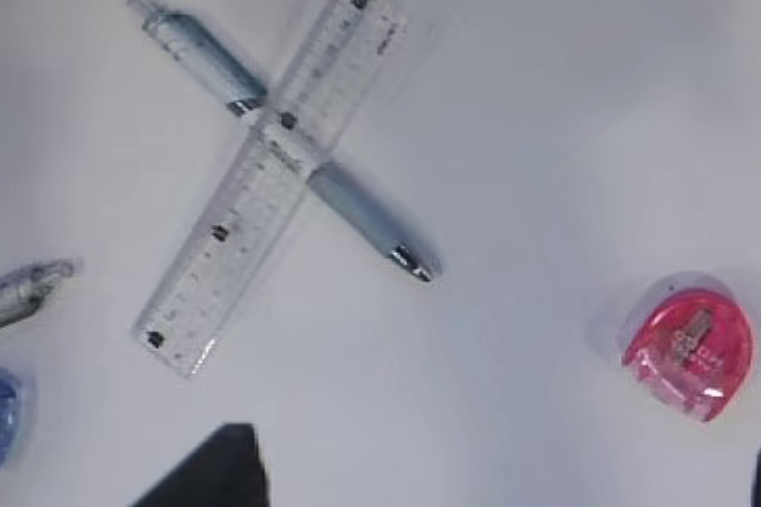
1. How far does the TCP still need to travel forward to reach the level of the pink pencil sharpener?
Ignoring sideways offset, the pink pencil sharpener is ahead of the fingertips along the gripper's pointing direction by 0.190 meters.
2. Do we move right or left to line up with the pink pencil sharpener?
With the gripper as reference, the pink pencil sharpener sits to the right.
